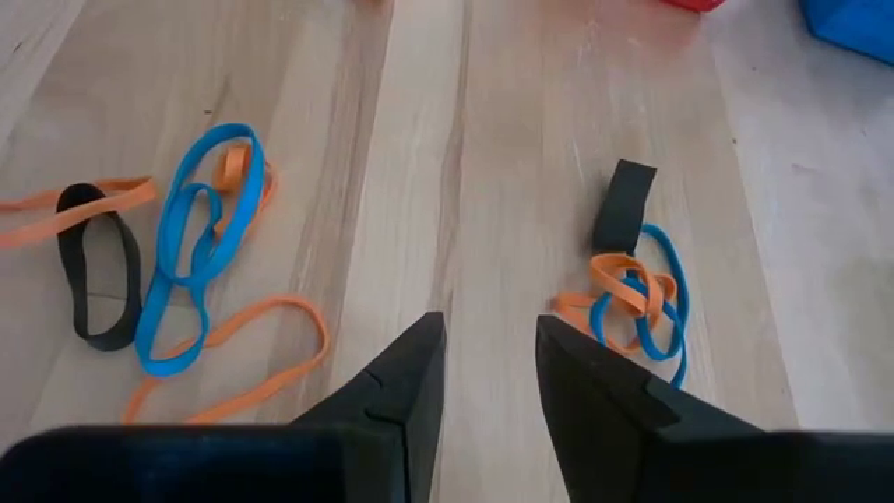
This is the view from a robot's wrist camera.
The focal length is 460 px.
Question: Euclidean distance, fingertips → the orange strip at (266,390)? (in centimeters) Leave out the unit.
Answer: 10.5

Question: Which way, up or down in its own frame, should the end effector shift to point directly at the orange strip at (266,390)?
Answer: down

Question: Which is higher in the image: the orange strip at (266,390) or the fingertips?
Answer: the fingertips

